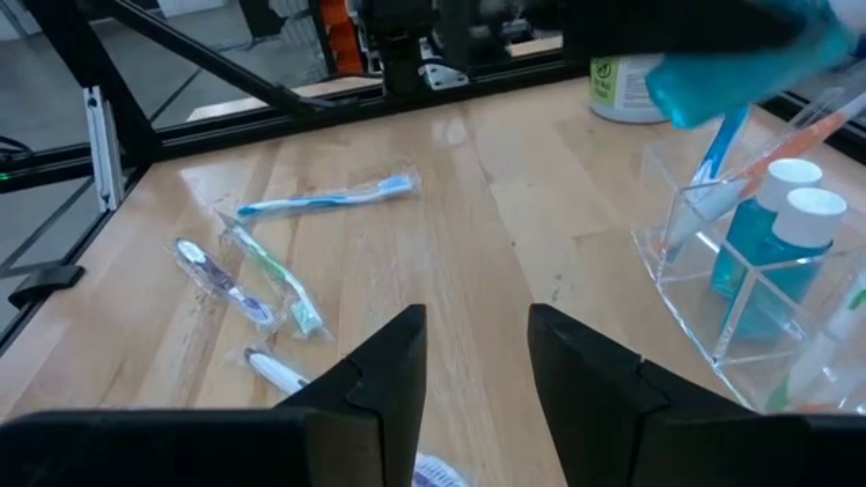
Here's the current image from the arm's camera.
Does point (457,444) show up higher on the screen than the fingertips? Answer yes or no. no
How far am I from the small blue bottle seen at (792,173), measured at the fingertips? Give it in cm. 20.4
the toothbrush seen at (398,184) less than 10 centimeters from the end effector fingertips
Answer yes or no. no
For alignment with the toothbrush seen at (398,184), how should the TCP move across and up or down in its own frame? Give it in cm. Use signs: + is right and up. (-4.6, -3.9)
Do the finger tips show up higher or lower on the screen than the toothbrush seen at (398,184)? lower
